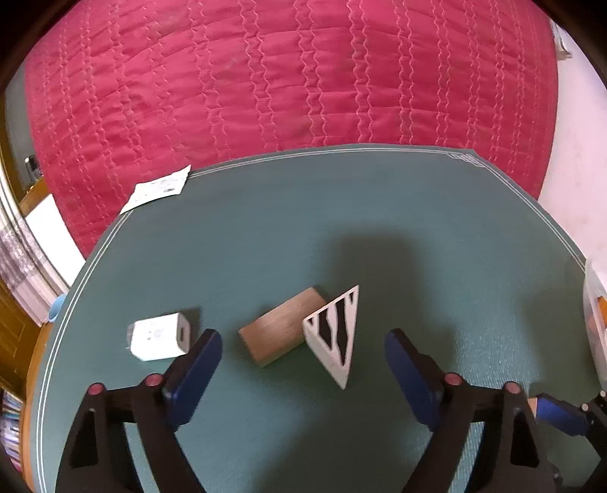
> please estimate depth for the white paper slip
(Use None if it's out of view.)
approx. 37.2 centimeters
> Point to the green felt tabletop. (Use None if it's out of view.)
x=379, y=212
> The spot at pixel x=319, y=392 from the spot at pixel x=266, y=241, distance?
approx. 15.1 centimeters
> Quick one: depth of the brown wooden block? (Use None if it's out of view.)
approx. 14.3 centimeters
